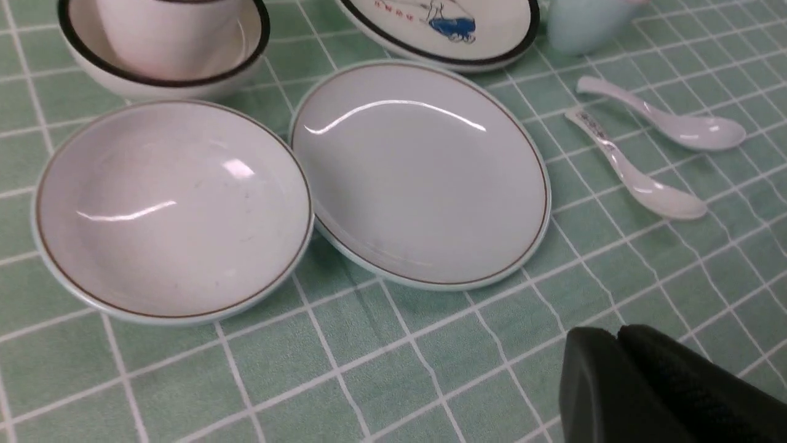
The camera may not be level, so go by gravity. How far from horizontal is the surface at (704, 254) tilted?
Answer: 0 degrees
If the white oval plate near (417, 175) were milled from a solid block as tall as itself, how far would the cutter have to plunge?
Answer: 1.3 centimeters
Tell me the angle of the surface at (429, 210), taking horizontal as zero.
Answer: 2 degrees
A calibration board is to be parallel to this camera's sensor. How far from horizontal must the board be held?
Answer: 35 degrees
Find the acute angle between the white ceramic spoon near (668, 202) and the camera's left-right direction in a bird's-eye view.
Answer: 50 degrees
